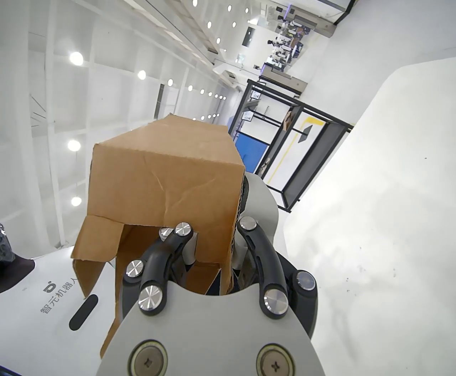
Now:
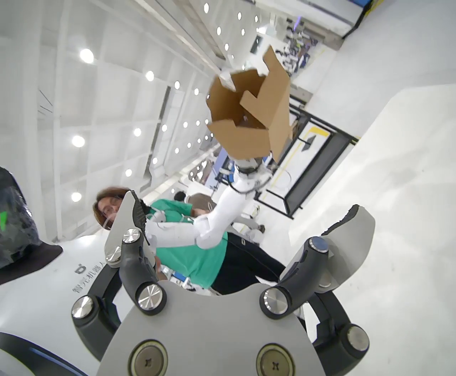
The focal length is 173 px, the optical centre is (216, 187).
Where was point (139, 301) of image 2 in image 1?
on the gripper
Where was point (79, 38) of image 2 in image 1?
[67, 42]
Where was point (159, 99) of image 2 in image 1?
[153, 98]
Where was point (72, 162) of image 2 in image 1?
[70, 168]
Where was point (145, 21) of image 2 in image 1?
[133, 19]
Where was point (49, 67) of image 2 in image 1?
[38, 72]
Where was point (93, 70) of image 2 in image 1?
[84, 72]
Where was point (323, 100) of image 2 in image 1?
[317, 89]
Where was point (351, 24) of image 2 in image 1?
[342, 9]
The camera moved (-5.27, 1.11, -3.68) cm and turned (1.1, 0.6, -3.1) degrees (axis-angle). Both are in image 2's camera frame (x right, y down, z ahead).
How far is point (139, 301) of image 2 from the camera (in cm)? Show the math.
Same point in image 1: it moves with the camera, so can't triangulate
Depth by eye ≈ 6.0 cm
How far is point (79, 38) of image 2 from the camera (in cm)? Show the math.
Same point in image 1: (67, 42)
Lens distortion: too large to triangulate
Depth by eye ≈ 258.8 cm
